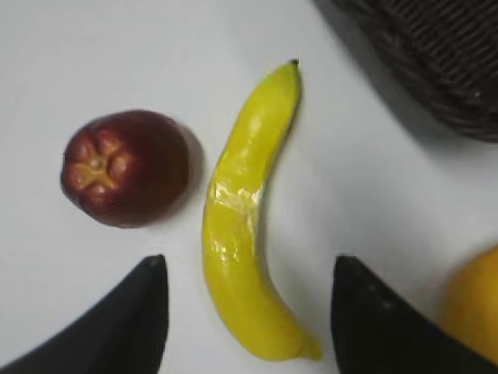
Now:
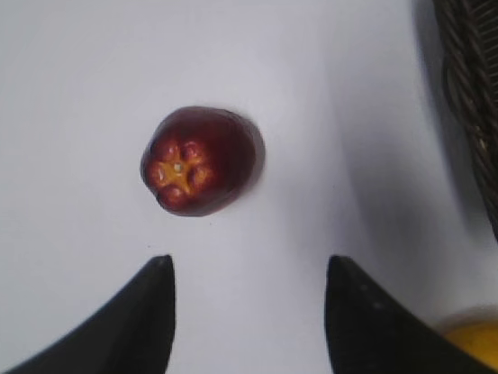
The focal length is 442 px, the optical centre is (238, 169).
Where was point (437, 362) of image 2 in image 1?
on the gripper
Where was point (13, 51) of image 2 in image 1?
out of view
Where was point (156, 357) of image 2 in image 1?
on the gripper
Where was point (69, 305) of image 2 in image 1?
out of view
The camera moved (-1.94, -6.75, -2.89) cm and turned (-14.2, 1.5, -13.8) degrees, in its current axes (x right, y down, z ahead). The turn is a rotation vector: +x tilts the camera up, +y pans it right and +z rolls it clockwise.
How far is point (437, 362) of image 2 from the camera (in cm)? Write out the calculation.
Same point in image 1: it moves with the camera, so can't triangulate
Depth by eye ≈ 7.1 cm
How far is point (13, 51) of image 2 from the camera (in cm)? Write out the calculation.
Same point in image 1: out of view, so can't triangulate
Depth by eye ≈ 30.9 cm
